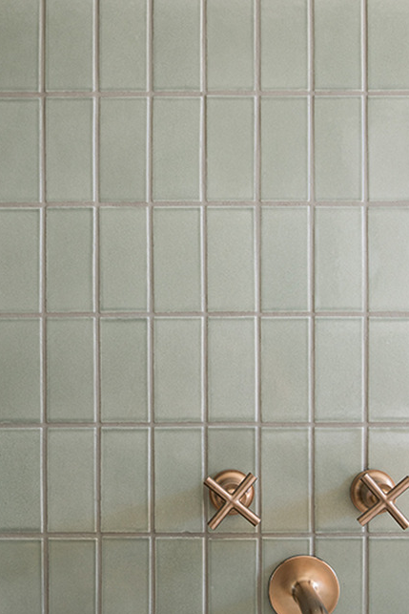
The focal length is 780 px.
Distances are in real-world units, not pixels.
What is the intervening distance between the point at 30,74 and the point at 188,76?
256 mm

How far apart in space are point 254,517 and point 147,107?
0.68m

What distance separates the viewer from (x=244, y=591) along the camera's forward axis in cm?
123

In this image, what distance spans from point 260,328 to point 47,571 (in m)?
0.53

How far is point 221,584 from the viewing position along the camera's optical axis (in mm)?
1234

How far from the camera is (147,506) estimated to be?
1.25 m

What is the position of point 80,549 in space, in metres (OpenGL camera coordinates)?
(-0.20, -0.40, -1.24)

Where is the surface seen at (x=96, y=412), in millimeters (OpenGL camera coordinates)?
(-177, -173, -1264)

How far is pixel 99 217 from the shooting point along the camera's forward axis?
129cm

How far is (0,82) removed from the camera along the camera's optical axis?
131cm

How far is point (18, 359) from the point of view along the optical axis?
127 centimetres

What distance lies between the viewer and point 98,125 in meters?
1.30

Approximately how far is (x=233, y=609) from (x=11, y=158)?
0.82 m

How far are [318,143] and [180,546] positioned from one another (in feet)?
2.28

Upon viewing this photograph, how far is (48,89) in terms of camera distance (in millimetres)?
1307

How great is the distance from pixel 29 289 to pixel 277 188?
1.44ft

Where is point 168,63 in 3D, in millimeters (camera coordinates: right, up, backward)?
(-59, 392, -1313)

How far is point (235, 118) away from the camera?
1.30 meters
